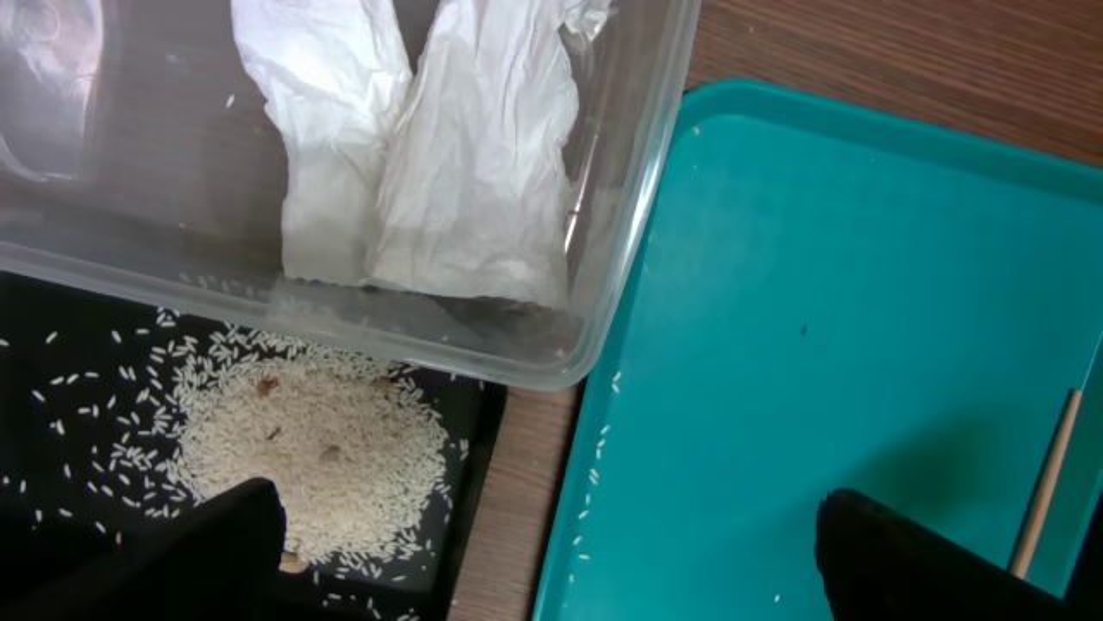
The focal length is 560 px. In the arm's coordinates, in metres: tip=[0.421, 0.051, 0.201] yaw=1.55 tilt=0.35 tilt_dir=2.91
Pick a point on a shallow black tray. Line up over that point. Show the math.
Shallow black tray: pixel (43, 309)
Going straight down, the gripper lands at: (527, 375)
Gap right in the picture ~ -0.239 m
Gap up in the picture ~ 0.012 m
Picture right, in the arm's axes = (cos(yaw), sin(yaw)) = (cos(1.55), sin(1.55)) = (0.021, 1.000)
Picture up, in the arm's axes = (-sin(yaw), cos(yaw)) = (-1.000, 0.021)
Move = gap right * picture right + gap up * picture up = -0.239 * (0.021, 1.000) + 0.012 * (-1.000, 0.021) = (-0.017, -0.239) m
Target = tip + move = (0.421, 0.051) + (-0.017, -0.239) = (0.404, -0.188) m
Distance to move = sqrt((-0.017)**2 + (-0.239)**2) = 0.240 m
Lined up to begin with (within 0.02 m)? 0.240 >= 0.02, so no
